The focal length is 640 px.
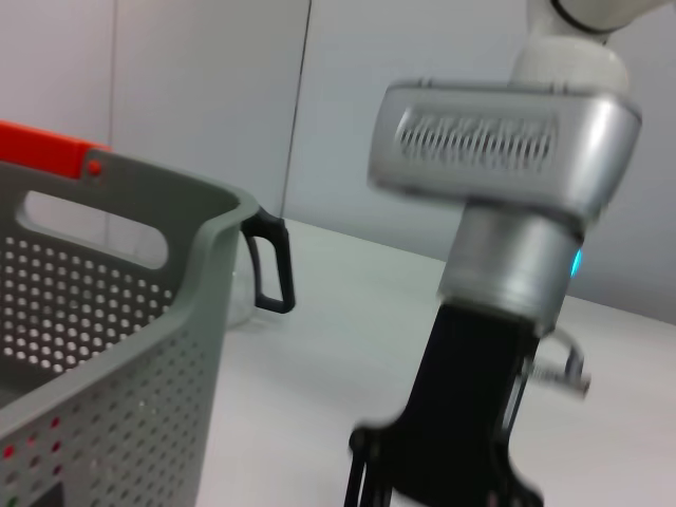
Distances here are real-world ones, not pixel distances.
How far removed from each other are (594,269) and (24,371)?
74.5cm

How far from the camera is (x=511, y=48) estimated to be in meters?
0.853

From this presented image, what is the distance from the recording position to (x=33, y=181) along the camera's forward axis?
16.01 inches

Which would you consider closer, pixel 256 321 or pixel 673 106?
pixel 256 321

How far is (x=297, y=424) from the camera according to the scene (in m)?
0.491

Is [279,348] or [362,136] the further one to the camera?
[362,136]

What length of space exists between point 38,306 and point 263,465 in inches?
7.24

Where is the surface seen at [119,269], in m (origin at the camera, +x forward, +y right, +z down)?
(0.401, -0.131, 0.008)

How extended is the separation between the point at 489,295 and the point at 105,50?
43.7 centimetres

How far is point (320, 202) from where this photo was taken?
3.247ft

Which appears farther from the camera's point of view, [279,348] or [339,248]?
[339,248]

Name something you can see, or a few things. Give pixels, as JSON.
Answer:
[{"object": "black handle", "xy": [269, 265]}]

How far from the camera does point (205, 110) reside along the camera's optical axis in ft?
2.432

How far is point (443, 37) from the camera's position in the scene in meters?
0.871

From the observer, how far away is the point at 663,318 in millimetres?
900

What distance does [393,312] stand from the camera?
72.0 cm

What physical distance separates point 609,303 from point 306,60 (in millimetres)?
553

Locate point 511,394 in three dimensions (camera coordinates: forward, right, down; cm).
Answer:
(28.5, 7.9, 6.0)
